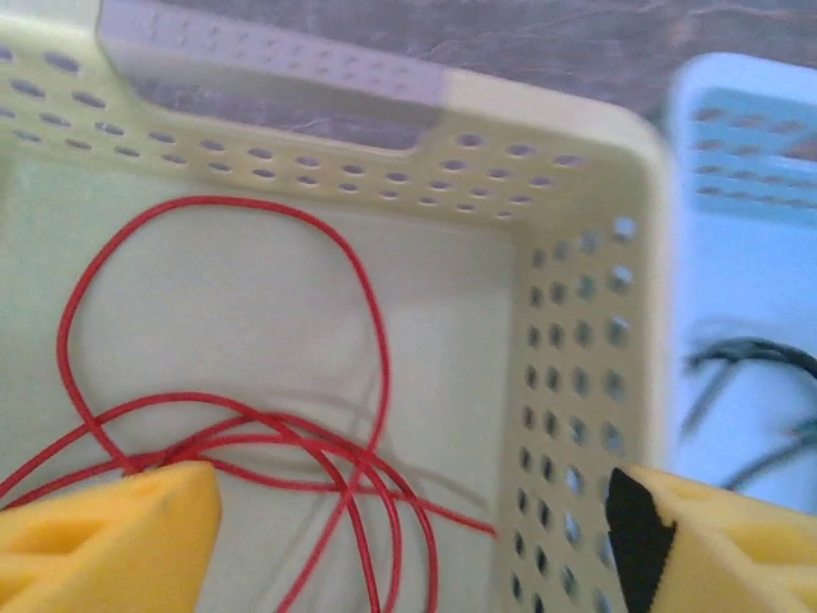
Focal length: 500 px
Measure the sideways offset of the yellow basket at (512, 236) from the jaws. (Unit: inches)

1.7 in to the right

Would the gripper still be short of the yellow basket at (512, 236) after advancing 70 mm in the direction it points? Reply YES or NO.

YES

